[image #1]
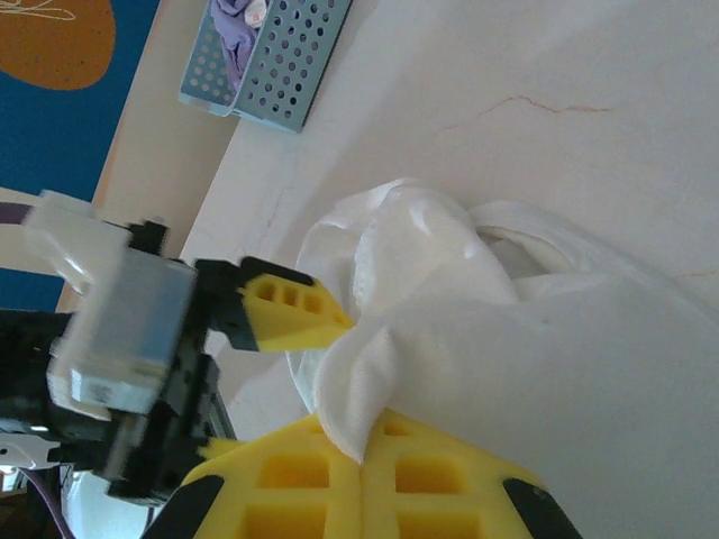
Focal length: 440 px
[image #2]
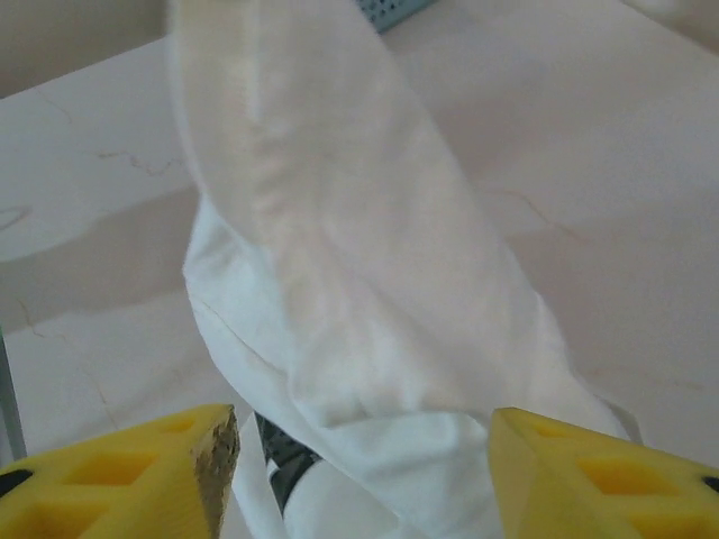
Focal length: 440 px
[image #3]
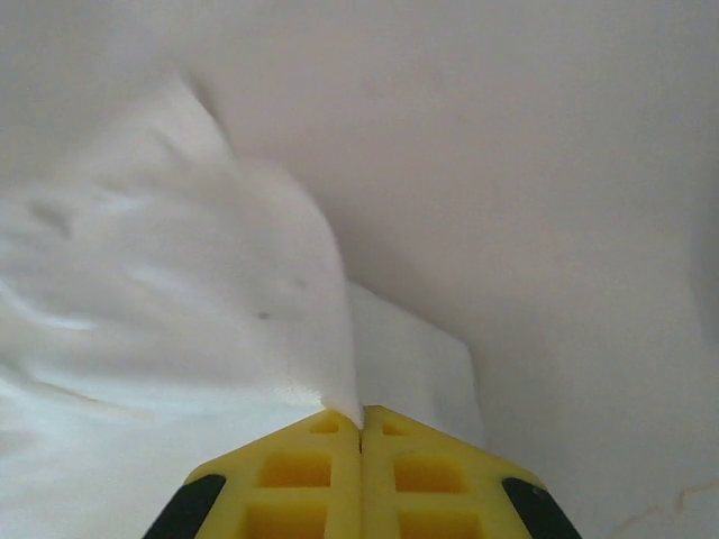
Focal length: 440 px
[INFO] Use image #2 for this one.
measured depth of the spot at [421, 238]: 134 millimeters
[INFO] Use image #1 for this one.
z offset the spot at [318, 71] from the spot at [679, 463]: 281 millimeters
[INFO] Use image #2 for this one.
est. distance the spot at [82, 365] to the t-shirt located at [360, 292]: 288 millimeters
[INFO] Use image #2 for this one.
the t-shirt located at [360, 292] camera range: 116 millimeters
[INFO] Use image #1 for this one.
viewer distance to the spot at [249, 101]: 434 millimeters
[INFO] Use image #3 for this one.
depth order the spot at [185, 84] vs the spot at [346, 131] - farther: the spot at [185, 84]
